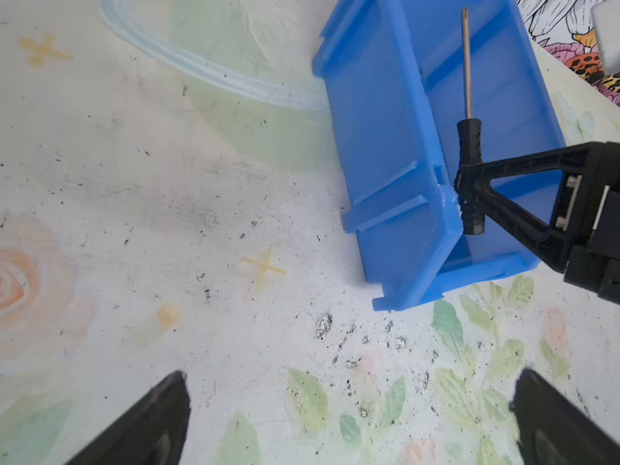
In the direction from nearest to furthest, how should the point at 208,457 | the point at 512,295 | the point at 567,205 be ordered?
the point at 567,205 → the point at 208,457 → the point at 512,295

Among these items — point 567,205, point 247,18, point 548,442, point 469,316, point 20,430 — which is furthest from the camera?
point 469,316

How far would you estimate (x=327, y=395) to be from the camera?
243mm

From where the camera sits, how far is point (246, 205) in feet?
0.818

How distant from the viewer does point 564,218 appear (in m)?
0.167

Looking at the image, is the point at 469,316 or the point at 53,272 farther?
the point at 469,316

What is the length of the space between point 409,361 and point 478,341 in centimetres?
8.3

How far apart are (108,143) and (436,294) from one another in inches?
9.24

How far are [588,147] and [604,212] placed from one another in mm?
37

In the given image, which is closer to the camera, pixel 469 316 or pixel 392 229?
pixel 392 229

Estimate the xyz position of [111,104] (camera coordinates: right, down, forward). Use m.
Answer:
(-0.127, -0.079, 0.231)

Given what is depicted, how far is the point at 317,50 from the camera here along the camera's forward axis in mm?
304

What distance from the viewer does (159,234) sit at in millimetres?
225

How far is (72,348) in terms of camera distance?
7.88 inches

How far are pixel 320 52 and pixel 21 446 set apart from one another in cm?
29.5

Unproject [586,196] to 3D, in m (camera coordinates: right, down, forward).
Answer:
(0.142, -0.017, 0.152)

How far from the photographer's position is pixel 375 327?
0.875 ft

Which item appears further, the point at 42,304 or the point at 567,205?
the point at 42,304

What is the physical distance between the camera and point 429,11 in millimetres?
271

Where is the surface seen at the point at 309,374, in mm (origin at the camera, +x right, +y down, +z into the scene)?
(1, 91, 241)

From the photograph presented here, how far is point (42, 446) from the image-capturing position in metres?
0.189

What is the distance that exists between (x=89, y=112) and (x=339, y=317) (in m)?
0.209

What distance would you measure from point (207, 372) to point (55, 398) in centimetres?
7.0
